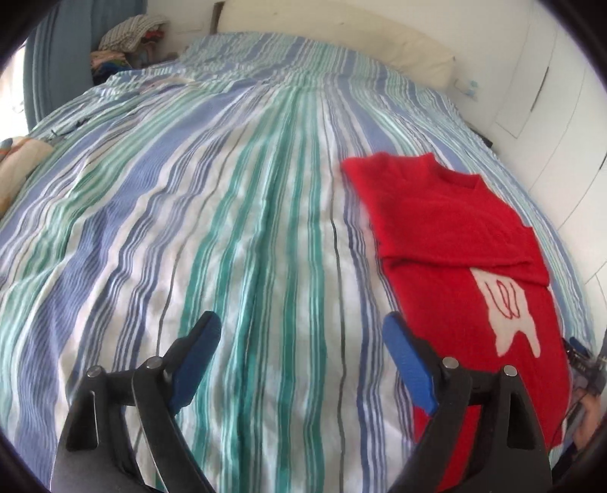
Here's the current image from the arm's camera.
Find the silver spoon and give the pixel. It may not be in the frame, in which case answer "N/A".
N/A
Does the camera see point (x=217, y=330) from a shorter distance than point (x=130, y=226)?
yep
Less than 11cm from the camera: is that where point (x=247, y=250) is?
nope
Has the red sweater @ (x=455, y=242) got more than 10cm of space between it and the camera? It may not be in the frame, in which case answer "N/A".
yep
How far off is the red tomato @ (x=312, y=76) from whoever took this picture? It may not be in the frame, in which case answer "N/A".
N/A
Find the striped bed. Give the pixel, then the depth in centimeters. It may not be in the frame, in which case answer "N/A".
(x=242, y=234), 17.6cm
